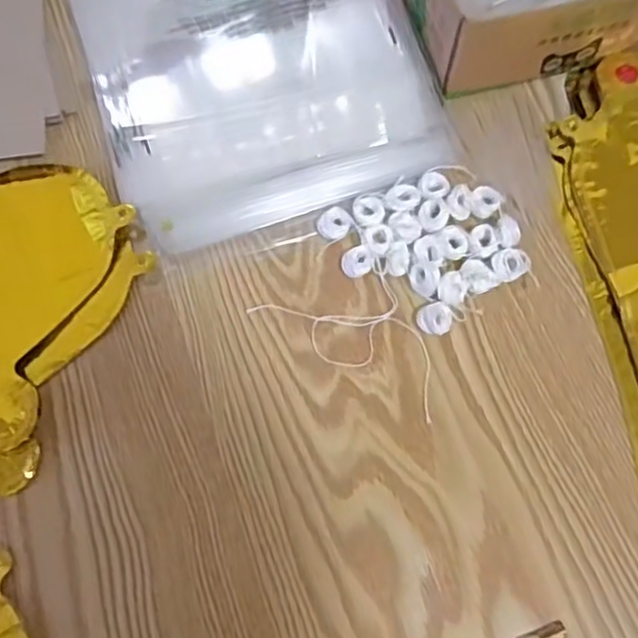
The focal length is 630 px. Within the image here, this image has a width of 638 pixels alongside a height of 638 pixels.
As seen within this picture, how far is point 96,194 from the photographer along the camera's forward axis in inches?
15.99

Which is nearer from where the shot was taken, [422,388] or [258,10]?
[422,388]

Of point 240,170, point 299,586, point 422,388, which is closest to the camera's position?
point 299,586

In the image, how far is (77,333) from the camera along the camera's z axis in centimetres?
38.0

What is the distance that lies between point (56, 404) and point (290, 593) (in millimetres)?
169

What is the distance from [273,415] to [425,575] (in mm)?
119

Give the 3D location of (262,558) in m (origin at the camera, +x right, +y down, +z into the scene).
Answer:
(-0.030, 0.128, 0.341)

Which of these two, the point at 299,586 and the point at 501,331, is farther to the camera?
the point at 501,331

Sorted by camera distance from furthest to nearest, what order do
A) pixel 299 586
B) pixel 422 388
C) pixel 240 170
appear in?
pixel 240 170, pixel 422 388, pixel 299 586

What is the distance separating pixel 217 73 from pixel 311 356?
20.9cm

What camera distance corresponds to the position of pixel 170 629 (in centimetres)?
32.8

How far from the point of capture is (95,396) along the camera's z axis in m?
0.369

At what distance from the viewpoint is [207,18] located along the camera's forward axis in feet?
1.482

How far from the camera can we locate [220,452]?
358 mm

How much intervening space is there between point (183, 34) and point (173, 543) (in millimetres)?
338

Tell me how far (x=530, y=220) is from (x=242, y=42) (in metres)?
0.234

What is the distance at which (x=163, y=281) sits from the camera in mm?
394

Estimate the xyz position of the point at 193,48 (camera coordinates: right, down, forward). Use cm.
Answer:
(-8.8, -18.9, 44.1)

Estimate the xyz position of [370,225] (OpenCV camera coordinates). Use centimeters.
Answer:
(3.3, -5.9, 40.0)

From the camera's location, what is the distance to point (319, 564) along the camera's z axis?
0.340 m

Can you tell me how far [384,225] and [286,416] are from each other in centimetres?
13.4

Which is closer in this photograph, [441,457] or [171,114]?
[441,457]

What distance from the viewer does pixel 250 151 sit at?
0.420 m
